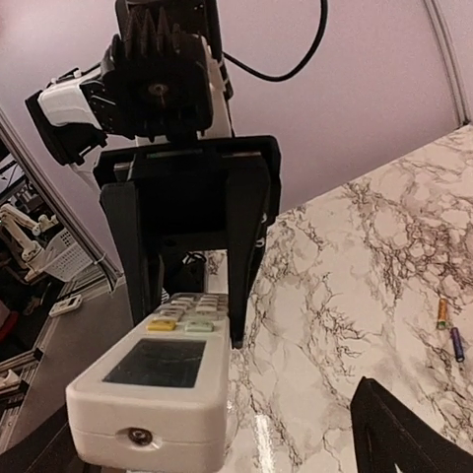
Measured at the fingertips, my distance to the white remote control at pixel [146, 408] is 4.2 cm.
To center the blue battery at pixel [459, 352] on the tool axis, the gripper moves 26.0 cm to the right and 16.2 cm down.
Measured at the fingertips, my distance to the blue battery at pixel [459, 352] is 33.9 cm.
